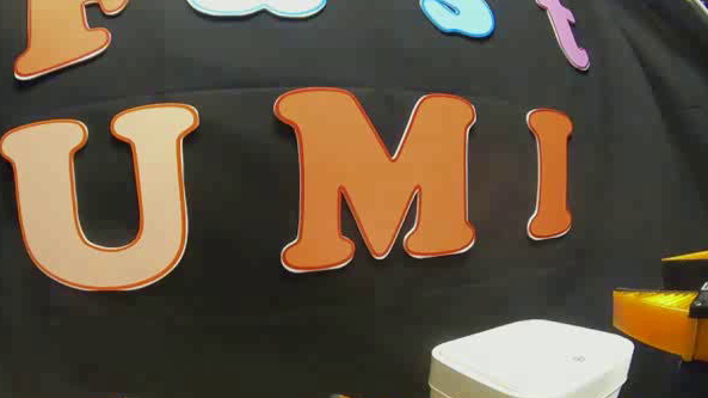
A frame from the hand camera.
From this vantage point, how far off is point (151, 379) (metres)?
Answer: ~0.496 m
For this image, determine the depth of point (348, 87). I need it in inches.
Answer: ~23.9 in
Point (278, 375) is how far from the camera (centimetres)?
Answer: ~57.6 cm
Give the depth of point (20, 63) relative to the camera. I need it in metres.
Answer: ~0.429 m
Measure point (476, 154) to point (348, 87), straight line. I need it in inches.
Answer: ~10.3 in
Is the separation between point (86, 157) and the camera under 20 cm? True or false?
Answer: false
